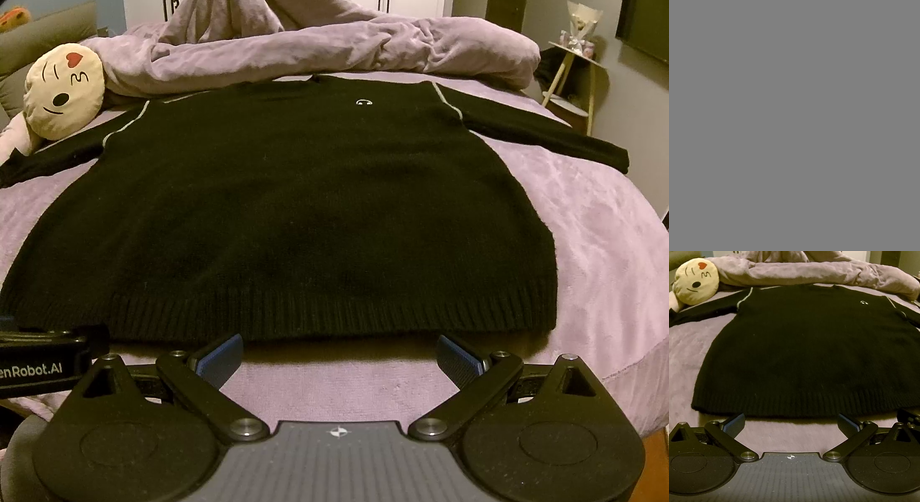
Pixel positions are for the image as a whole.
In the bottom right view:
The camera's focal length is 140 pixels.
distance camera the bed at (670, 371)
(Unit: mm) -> 264 millimetres
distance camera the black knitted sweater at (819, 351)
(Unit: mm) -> 253 millimetres
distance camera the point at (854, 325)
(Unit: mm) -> 327 millimetres
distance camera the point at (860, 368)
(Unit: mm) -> 231 millimetres
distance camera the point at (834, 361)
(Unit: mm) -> 241 millimetres
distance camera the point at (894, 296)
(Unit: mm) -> 585 millimetres
